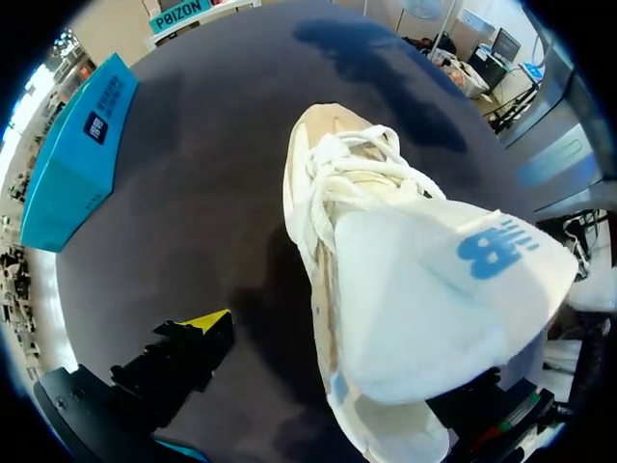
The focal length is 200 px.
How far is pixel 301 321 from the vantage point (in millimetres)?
171

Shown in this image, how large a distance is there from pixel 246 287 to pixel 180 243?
8.7cm

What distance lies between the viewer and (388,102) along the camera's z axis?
8.46 inches

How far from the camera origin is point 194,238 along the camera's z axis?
18.6cm

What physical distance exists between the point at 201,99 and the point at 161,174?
0.430 feet

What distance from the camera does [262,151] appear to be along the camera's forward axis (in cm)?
20.2

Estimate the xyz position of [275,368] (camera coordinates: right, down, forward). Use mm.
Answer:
(-30, 125, 162)

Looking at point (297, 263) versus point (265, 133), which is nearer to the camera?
point (297, 263)

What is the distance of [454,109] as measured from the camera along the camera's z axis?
0.710 ft

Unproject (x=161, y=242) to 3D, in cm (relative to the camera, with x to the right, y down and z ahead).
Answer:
(-16.2, 0.7, 18.6)

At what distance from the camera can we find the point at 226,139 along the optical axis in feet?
0.681

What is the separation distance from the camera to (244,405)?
0.500ft

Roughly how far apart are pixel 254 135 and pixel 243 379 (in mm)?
261

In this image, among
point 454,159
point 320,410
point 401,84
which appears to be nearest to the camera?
point 320,410

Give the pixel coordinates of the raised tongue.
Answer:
[434, 290]

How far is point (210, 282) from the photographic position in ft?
0.584

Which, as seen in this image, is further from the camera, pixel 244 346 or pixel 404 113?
pixel 404 113

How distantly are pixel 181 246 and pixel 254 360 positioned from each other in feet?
0.447
